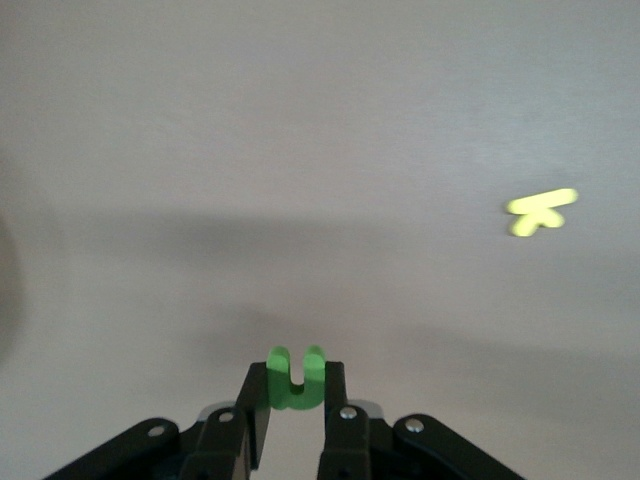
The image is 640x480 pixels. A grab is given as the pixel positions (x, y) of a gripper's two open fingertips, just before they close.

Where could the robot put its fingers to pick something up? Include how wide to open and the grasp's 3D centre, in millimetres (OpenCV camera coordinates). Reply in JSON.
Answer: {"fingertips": [[531, 175], [546, 246]], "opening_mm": 43, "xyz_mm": [128, -18, 227]}

